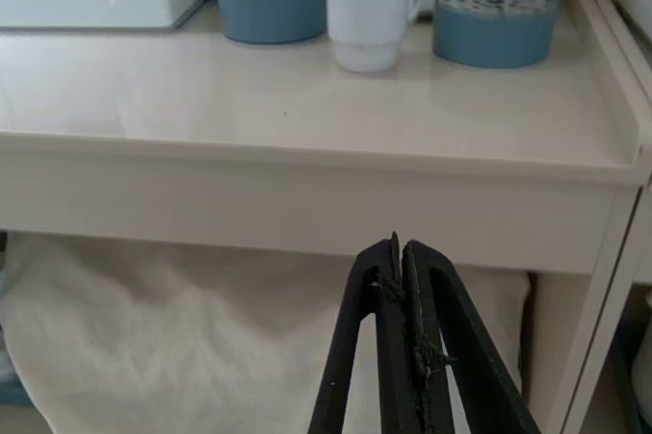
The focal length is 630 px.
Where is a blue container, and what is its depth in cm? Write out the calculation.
Pixel: (497, 13)
Endpoints: (433, 24), (554, 24)
Span in the image = 554 - 433 = 121 px
True span ≈ 11.0 cm
Distance from the camera = focal length × true span / span in the image = 630 × 11.0 / 121 = 57.3 cm
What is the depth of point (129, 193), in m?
0.522
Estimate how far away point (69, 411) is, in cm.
82.8
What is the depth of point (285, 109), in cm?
52.0
